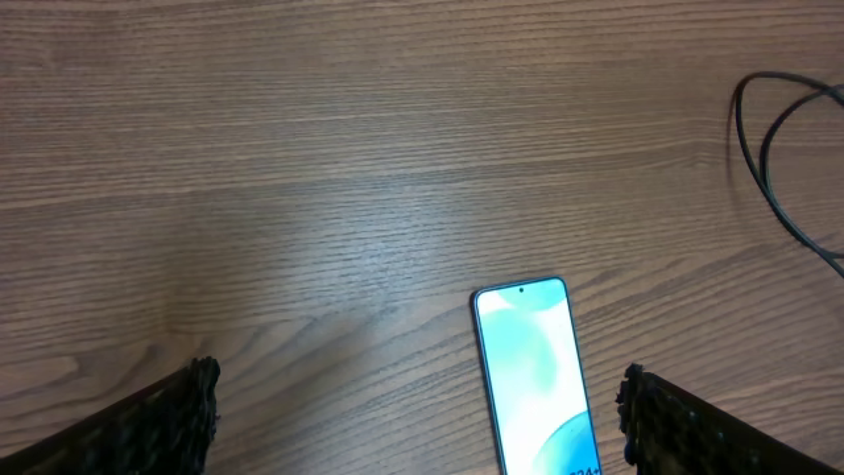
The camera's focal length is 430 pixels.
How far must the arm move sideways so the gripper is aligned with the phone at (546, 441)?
8.9 cm to the right
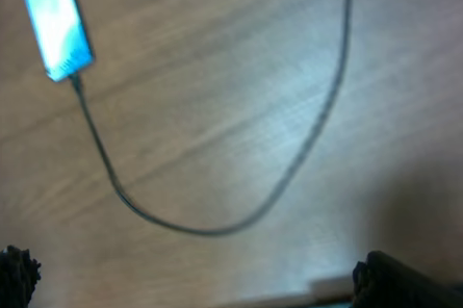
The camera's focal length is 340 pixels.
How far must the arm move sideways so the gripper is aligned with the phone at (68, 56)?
17.5 cm to the left
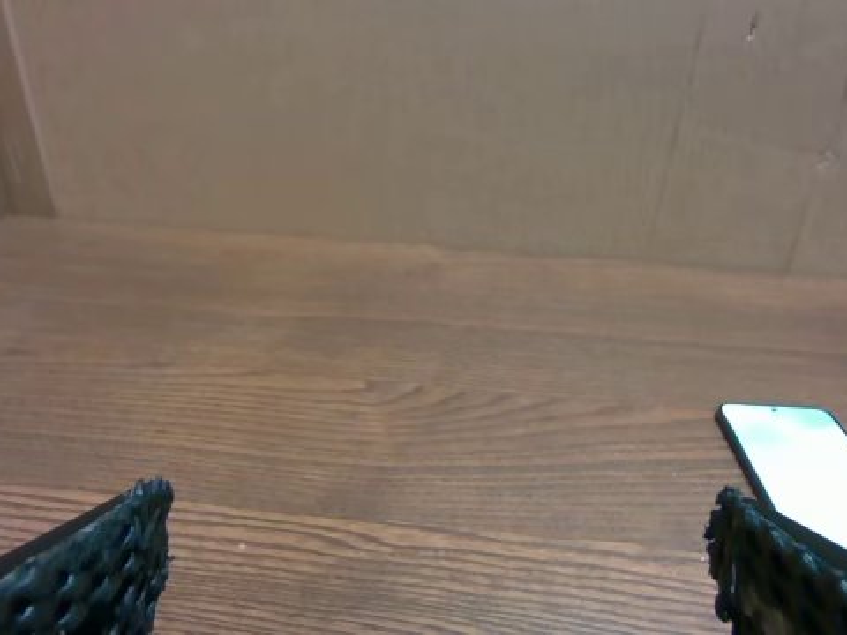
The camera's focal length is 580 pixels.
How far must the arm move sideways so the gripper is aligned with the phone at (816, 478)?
21.5 cm to the right
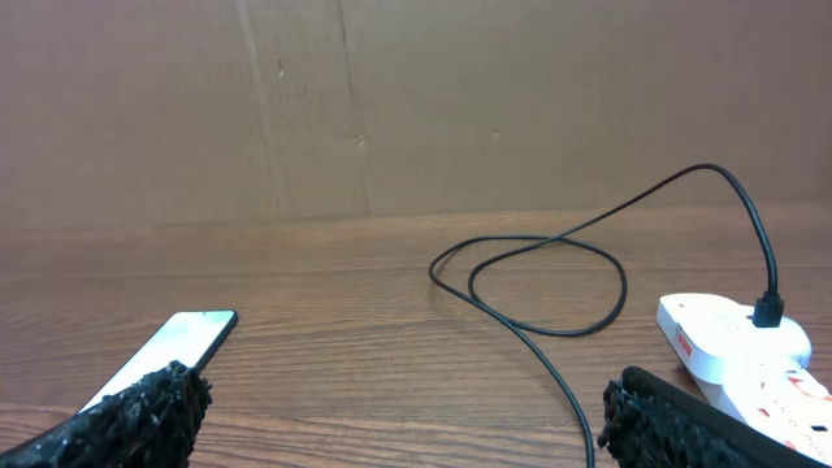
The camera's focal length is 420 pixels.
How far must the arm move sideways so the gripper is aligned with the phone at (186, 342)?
21.9 cm to the left
